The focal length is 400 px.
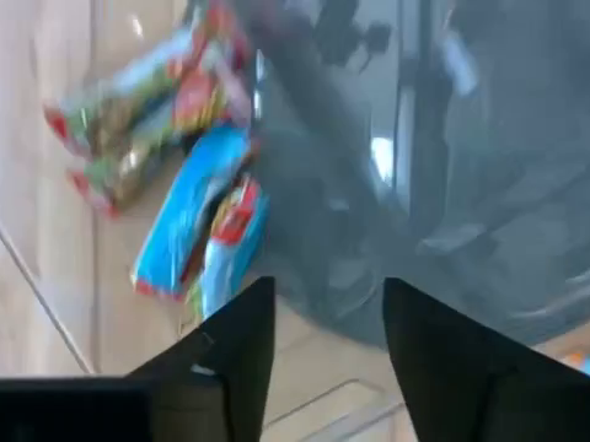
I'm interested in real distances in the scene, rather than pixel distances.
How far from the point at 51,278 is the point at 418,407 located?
10.64 inches

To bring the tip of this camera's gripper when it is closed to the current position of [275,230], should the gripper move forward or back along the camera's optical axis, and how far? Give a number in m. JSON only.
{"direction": "forward", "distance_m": 0.159}

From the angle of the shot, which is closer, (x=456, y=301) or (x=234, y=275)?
(x=234, y=275)

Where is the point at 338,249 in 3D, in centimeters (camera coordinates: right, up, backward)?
(3.0, -2.0, -26.9)

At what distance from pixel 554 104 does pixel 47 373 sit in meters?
0.394

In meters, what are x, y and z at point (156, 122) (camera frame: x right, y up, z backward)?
(-0.082, 0.059, -0.235)

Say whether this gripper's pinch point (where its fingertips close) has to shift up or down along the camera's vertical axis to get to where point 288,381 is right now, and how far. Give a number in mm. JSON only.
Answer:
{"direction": "down", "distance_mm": 92}

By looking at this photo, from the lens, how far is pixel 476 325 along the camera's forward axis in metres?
0.075

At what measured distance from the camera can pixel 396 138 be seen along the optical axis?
265 mm

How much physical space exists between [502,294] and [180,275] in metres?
0.215

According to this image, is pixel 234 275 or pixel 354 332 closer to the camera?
pixel 234 275

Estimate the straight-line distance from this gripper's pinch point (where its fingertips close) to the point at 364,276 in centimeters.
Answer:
16.6

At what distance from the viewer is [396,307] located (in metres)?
0.093

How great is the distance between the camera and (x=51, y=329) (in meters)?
0.274

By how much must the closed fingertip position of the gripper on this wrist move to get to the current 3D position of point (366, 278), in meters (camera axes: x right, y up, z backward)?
(0.039, -0.019, -0.161)

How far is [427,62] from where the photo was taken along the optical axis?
263mm

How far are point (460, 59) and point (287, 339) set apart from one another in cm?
22.1

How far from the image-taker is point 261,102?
26.4cm

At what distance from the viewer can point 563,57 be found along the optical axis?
0.263 m

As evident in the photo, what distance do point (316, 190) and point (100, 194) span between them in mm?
142

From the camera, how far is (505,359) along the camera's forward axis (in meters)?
0.063

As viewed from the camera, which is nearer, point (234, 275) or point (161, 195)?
point (234, 275)

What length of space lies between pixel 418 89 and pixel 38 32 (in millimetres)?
255

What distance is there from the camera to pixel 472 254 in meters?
0.270

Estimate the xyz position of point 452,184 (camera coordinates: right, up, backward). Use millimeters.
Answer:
(106, 24, -267)
